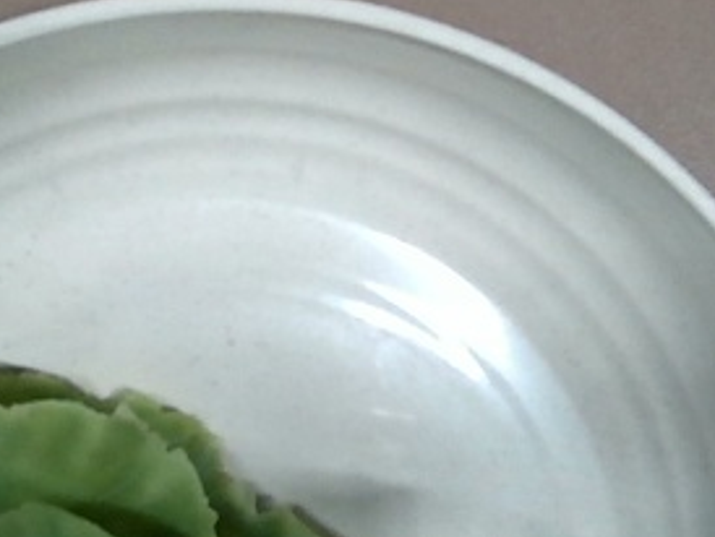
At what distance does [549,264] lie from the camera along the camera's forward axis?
162mm

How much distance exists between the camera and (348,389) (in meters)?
0.163

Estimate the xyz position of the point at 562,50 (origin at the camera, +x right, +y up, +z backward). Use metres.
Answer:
(0.034, 0.037, -0.172)

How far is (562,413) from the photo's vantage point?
16.9 cm

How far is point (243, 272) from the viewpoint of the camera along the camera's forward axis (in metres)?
0.158

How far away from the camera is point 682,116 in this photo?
0.580 ft

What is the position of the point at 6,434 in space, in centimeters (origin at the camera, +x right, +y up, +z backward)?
(-5.0, -2.4, -14.2)

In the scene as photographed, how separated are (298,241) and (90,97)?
0.039 m

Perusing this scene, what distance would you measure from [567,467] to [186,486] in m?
0.063

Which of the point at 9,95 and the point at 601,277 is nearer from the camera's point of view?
the point at 9,95

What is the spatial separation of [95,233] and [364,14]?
0.171 ft

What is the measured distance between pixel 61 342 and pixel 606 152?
3.44 inches

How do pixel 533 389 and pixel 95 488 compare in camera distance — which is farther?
pixel 533 389

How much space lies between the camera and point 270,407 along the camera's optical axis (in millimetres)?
161

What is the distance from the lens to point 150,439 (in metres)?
0.146

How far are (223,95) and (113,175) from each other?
0.021m

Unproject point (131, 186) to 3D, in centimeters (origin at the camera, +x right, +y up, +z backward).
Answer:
(-3.4, 1.2, -15.1)

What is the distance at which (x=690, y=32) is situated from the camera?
0.176 meters

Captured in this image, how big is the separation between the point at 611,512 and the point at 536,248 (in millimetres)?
46

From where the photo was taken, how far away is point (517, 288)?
16.4 centimetres
